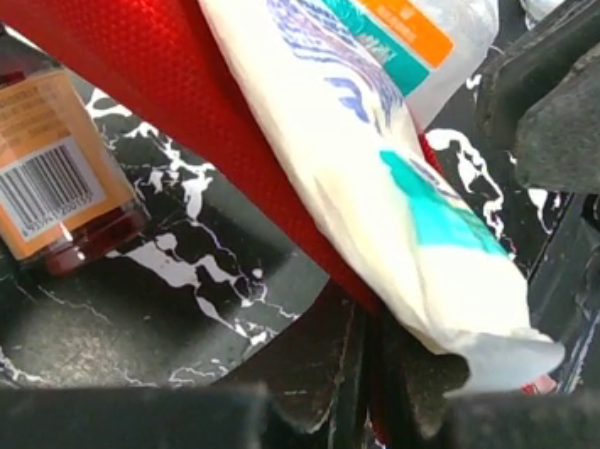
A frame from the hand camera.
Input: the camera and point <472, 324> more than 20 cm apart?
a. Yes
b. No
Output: b.
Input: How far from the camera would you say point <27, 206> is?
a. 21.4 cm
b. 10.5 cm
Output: a.
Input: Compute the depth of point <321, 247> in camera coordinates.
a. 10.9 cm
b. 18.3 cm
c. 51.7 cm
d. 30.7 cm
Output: a.
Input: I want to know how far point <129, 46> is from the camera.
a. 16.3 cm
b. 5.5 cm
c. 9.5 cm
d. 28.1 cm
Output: c.
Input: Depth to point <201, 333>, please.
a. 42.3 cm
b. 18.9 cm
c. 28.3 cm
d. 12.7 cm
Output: c.
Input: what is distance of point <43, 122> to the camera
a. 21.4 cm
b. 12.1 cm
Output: a.
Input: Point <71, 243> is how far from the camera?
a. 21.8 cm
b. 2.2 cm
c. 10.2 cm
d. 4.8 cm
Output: a.
